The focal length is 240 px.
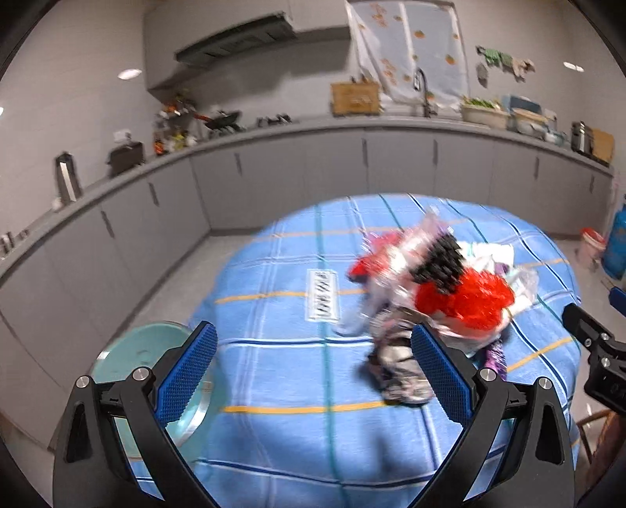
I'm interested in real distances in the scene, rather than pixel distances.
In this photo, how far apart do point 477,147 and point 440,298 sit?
4.807 feet

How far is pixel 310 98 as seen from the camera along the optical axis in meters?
1.648

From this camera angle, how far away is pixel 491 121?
1.055m

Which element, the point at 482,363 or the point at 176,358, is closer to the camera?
the point at 176,358

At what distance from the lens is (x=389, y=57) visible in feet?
4.522

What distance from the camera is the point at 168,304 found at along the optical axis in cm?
124.5

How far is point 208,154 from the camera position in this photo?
1.497 m

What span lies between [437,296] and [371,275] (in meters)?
0.072

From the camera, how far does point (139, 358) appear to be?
30.3 cm

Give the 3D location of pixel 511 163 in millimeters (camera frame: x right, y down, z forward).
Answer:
(1303, -614, 1094)

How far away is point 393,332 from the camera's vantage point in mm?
170

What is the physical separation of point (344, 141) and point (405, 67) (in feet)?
3.341

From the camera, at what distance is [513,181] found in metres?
1.150

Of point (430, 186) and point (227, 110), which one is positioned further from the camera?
point (227, 110)

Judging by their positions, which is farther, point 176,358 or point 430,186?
point 430,186

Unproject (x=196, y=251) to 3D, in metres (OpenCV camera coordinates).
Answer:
(-0.899, -0.045, 1.716)

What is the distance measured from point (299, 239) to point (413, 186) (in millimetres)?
1210
